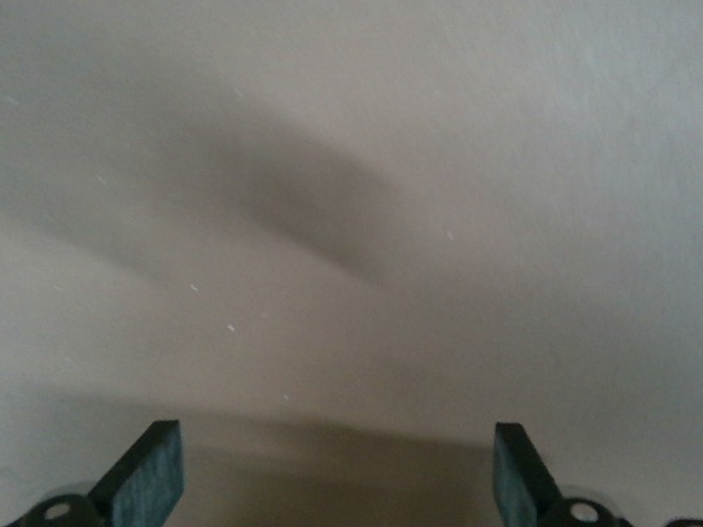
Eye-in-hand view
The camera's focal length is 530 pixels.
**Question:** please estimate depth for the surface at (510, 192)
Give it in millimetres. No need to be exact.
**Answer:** 216

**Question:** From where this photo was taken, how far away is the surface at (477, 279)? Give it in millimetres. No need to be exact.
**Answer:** 235

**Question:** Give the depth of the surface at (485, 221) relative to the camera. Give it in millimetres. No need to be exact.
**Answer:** 222

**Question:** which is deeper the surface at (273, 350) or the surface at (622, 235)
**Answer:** surface at (273, 350)

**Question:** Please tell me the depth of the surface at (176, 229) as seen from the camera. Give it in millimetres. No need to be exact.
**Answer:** 230

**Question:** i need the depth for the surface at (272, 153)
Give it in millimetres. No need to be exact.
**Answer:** 212

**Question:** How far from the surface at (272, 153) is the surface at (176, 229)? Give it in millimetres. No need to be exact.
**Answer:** 55

